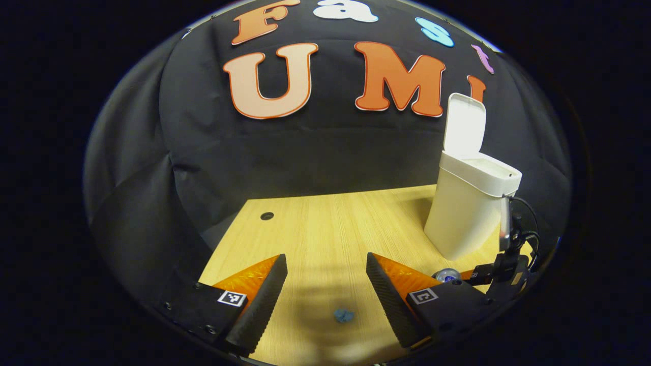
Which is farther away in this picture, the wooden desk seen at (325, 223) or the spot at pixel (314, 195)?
The spot at pixel (314, 195) is further away.
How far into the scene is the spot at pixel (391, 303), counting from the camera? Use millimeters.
I'd estimate 69 millimetres.
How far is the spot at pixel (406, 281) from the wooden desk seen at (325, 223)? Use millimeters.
Best guess: 381 millimetres.
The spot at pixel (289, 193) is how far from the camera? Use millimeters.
The depth is 621 millimetres.
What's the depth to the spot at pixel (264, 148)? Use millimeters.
522 millimetres, roughly.
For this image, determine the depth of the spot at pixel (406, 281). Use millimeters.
84 millimetres.
